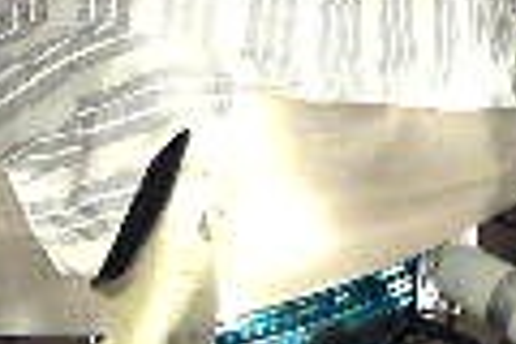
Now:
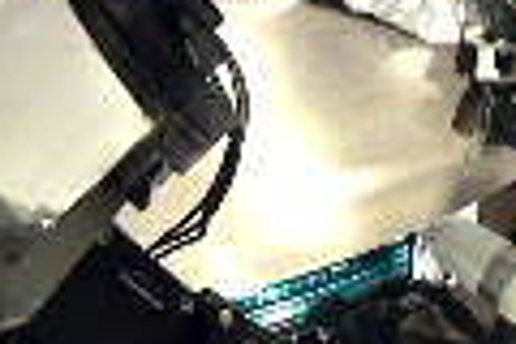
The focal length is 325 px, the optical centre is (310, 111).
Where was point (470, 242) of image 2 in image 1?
[473, 270]
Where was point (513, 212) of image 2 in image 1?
[512, 244]
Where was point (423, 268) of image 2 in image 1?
[427, 299]
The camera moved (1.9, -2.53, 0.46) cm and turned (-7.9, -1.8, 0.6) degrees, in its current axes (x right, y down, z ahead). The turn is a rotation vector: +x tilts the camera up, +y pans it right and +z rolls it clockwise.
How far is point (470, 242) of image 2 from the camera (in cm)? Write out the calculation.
Match in image 1: (473, 270)
Lens distortion: too large to triangulate
Depth ≈ 43.3 cm
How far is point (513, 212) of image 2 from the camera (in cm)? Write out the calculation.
Match in image 1: (512, 244)
Lens distortion: too large to triangulate
Depth ≈ 197.8 cm
